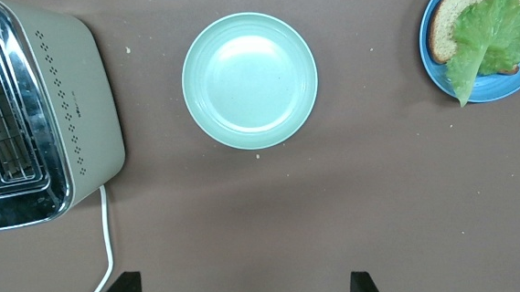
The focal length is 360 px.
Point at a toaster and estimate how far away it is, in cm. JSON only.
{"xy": [46, 116], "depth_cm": 36.9}
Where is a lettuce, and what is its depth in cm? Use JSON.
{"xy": [495, 27], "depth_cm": 48.2}
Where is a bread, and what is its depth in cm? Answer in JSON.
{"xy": [451, 6], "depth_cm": 50.1}
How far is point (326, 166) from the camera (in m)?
0.575
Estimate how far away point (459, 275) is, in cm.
62.5
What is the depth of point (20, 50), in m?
0.352
